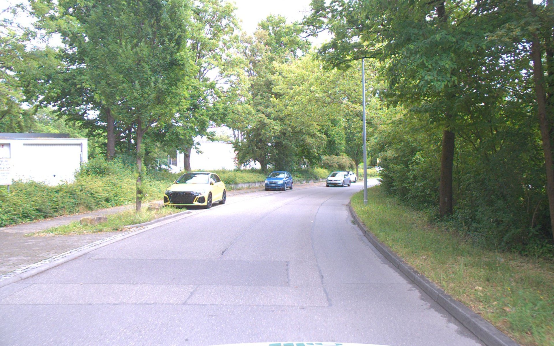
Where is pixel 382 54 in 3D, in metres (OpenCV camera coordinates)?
(1.80, -1.98, 8.36)

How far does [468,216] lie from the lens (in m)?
11.2

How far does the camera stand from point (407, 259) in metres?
7.76

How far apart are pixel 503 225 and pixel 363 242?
3212 millimetres

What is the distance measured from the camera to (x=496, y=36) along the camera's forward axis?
6246mm

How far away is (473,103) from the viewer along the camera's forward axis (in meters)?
11.7

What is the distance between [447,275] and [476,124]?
5.63 meters

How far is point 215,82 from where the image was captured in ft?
114

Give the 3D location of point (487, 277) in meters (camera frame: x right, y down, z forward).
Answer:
(2.69, 1.33, 6.07)

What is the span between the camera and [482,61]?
10484mm

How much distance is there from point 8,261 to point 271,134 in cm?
3296

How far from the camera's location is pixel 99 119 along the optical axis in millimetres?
34077

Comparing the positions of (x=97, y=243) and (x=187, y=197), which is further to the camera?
(x=187, y=197)

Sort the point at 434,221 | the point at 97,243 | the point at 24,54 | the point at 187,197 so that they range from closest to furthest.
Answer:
1. the point at 97,243
2. the point at 434,221
3. the point at 24,54
4. the point at 187,197

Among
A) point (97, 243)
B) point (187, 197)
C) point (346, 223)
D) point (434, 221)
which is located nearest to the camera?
point (97, 243)

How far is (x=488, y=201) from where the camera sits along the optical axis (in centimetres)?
989

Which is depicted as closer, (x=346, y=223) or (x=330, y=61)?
(x=330, y=61)

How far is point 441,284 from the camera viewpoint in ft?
19.8

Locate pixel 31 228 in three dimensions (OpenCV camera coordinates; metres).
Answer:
(-6.65, 1.48, 12.40)

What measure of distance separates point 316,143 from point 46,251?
36703mm

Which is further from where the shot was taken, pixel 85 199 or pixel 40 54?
pixel 85 199

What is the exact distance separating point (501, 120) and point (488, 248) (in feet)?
9.46

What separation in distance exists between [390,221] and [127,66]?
8.58 meters
